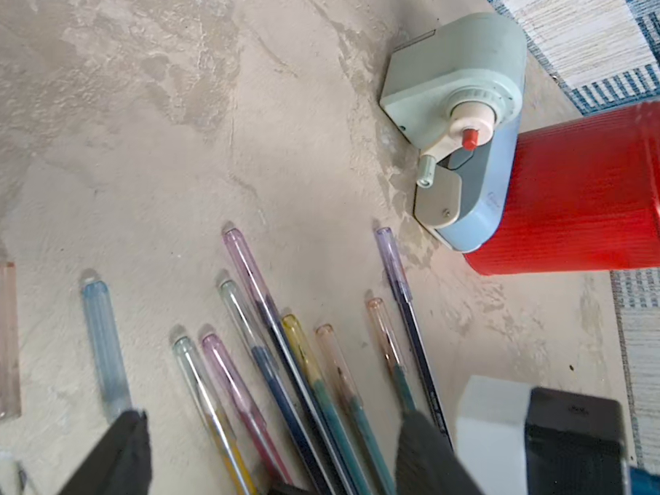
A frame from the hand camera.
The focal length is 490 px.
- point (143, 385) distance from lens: 7.6 in.
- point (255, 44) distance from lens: 10.2 in.
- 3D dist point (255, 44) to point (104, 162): 4.5 in.
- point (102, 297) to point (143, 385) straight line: 1.4 in.
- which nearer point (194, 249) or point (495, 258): Point (194, 249).
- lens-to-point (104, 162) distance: 7.4 in.
